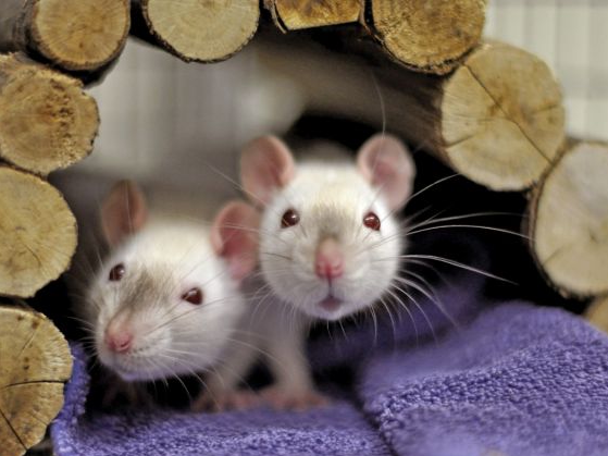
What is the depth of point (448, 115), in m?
0.473
